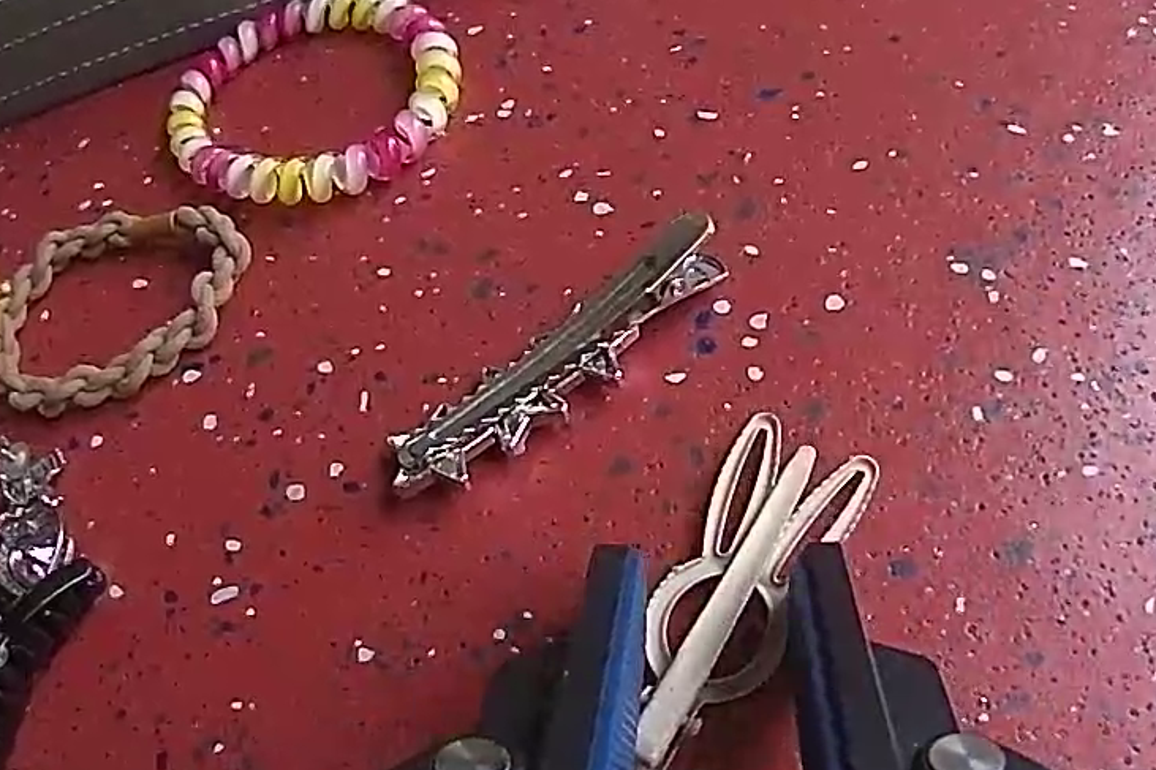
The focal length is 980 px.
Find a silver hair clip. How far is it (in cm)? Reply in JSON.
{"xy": [519, 391], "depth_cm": 14.8}
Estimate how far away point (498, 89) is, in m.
0.196
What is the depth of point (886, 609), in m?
0.132
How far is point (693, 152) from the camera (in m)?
0.182
